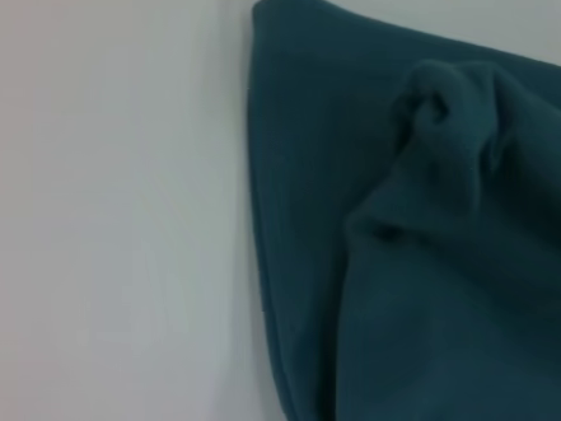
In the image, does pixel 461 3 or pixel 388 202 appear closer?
pixel 388 202

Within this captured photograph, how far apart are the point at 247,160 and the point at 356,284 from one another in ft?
0.168

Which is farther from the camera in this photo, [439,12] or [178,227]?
[439,12]

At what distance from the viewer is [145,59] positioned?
240mm

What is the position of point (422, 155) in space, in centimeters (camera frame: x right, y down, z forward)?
(4.5, -1.7, 24.7)

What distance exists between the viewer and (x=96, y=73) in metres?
0.232

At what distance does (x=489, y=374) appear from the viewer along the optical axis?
0.237m

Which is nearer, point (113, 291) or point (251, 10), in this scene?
point (113, 291)

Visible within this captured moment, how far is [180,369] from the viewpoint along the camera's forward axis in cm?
20.7

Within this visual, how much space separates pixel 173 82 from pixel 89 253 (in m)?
0.063

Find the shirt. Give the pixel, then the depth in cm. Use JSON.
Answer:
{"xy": [448, 141], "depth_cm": 23.9}

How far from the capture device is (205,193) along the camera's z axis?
229mm

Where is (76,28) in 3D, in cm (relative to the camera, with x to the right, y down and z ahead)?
(-6.1, -5.5, 23.6)

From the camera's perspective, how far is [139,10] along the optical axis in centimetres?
24.7

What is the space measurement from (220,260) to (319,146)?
0.056 m

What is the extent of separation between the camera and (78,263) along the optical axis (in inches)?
8.19

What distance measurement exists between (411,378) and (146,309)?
79 millimetres

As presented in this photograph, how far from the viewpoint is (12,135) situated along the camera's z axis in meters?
0.215
